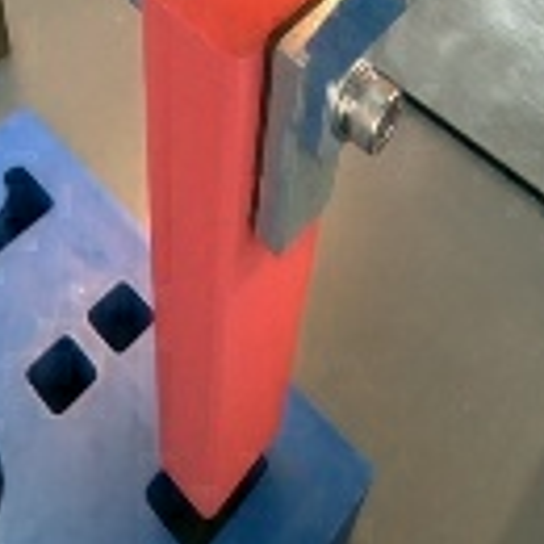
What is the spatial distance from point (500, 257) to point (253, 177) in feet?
0.96

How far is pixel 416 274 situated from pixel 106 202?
175 millimetres

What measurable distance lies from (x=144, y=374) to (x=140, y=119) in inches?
7.29

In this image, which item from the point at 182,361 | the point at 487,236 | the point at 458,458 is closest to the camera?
the point at 182,361

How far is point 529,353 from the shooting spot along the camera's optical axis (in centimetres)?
36.1

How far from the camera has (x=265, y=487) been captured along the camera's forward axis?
25.0 cm

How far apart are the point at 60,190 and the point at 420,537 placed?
0.681ft

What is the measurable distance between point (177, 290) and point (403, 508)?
186mm

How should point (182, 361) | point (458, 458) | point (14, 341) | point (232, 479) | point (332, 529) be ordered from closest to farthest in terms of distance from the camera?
point (182, 361), point (232, 479), point (332, 529), point (14, 341), point (458, 458)

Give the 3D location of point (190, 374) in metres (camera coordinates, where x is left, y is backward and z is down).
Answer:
(0.023, -0.179, 0.021)

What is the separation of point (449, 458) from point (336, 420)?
5.5 cm

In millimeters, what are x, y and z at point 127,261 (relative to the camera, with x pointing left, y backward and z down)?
(66, -296, -4)

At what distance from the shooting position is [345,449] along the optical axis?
10.36 inches

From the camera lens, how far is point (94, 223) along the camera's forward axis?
0.30 meters

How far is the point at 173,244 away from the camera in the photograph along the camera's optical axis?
0.501ft

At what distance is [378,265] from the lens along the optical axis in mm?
378

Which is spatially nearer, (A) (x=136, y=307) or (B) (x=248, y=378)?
(B) (x=248, y=378)

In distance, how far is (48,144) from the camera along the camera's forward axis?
0.33 metres

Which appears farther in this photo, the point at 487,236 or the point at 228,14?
the point at 487,236

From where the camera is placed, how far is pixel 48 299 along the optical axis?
28.0 cm

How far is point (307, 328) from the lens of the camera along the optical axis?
0.35 m

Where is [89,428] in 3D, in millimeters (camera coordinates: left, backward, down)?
(72, -252, 47)

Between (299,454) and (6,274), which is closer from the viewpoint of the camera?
(299,454)
